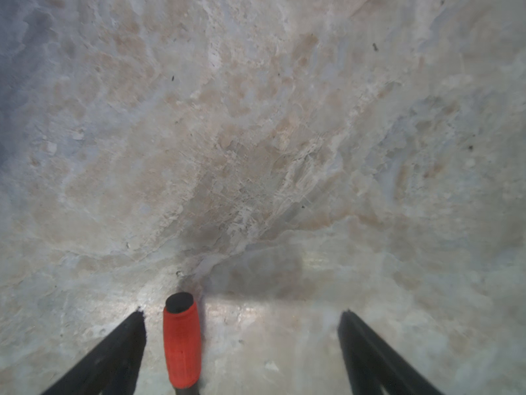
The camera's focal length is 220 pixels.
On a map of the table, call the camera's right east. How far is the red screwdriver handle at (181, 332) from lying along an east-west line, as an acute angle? 89 deg.
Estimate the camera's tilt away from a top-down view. 6 deg.
